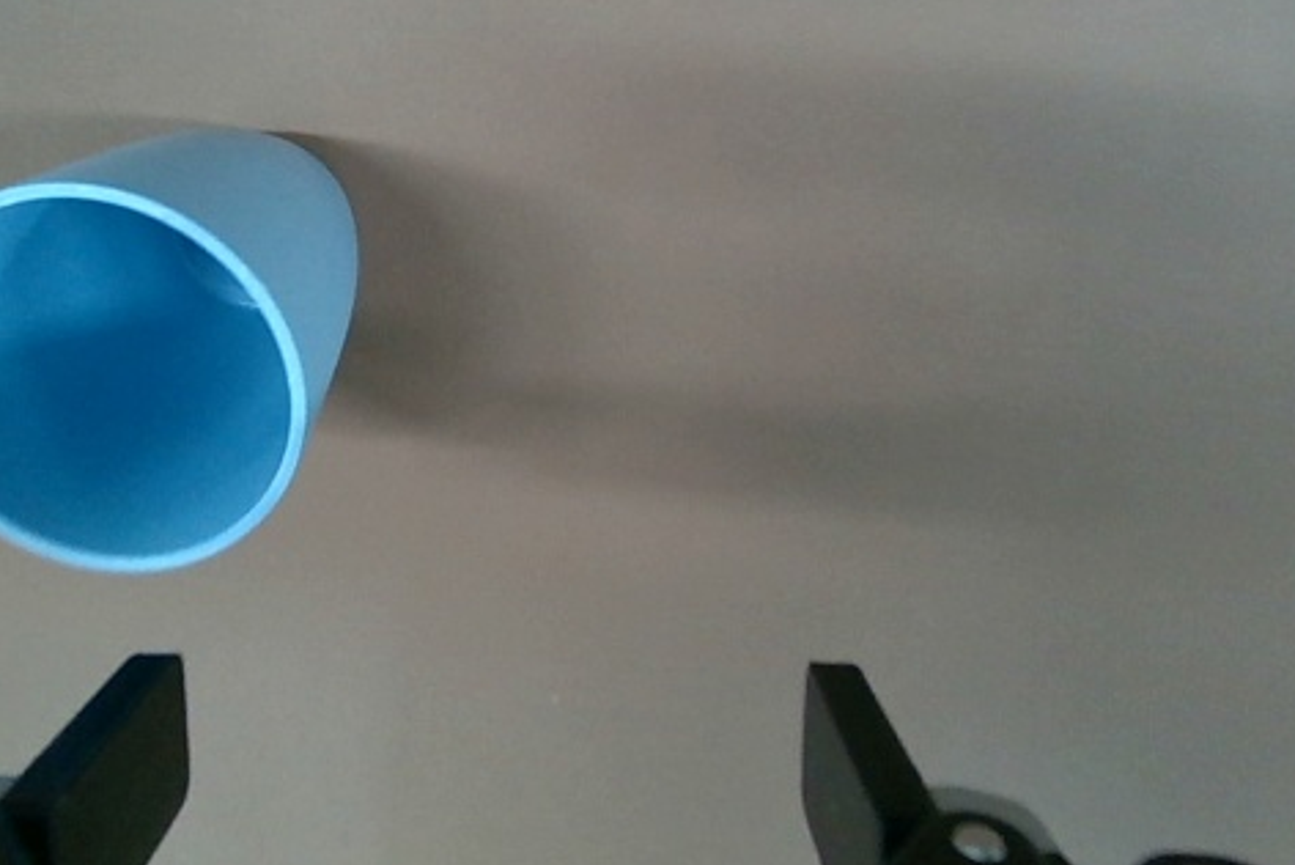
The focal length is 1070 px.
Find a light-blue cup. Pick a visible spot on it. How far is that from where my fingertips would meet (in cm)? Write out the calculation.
Where the fingertips would meet: pixel (504, 685), depth ≈ 16.4 cm
Light-blue cup: pixel (113, 333), depth ≈ 25.9 cm
Forward = object depth − fingertip depth = 25.9 − 16.4 = 9.5 cm
Right of the fingertips ≈ -10.2 cm
Down from the fingertips ≈ -5.1 cm
Total distance = √(forward² + right² + down²) = √(9.5² + (-10.2)² + (-5.1)²) = 14.8 cm
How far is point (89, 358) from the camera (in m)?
0.25
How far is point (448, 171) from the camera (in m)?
0.29
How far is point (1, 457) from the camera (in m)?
0.21
